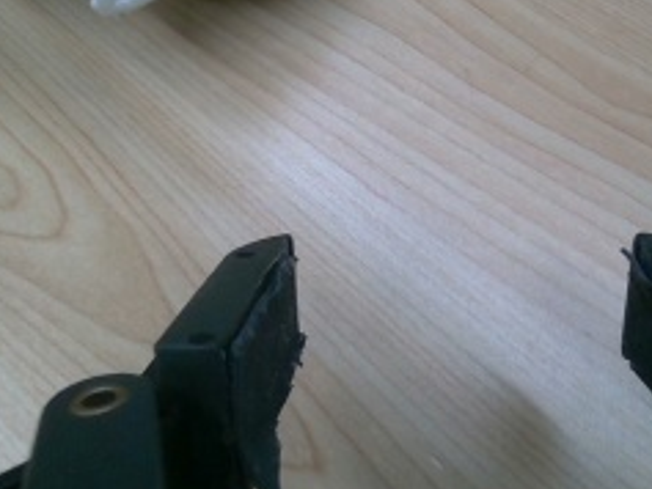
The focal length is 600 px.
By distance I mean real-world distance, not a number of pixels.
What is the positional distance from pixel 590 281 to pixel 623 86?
0.213 feet

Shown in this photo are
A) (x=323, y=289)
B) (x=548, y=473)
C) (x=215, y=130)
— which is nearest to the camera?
(x=548, y=473)

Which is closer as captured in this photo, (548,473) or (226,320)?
(226,320)

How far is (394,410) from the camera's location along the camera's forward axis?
11.9 cm

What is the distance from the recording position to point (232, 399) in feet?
0.23

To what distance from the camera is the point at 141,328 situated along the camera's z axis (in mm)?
129

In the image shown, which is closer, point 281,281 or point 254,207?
point 281,281

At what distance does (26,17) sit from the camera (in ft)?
0.56

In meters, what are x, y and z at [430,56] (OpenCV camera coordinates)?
(0.030, -0.053, 0.165)

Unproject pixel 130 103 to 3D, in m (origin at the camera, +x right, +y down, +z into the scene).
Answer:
(-0.048, -0.036, 0.158)

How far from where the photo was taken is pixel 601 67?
0.16 m

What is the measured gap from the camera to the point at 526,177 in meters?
0.14

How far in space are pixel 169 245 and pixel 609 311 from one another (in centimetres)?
10.0

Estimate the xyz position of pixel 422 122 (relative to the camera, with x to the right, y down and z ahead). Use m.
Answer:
(0.025, -0.032, 0.154)

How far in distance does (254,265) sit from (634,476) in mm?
86

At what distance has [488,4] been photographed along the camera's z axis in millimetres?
175

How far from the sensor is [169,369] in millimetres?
69

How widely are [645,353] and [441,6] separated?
0.417ft

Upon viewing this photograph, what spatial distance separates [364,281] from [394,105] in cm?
5.2

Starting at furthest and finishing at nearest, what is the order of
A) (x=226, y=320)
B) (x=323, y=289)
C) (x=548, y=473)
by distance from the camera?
1. (x=323, y=289)
2. (x=548, y=473)
3. (x=226, y=320)

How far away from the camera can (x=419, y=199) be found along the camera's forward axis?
0.469ft

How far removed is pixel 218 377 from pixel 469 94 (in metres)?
0.12
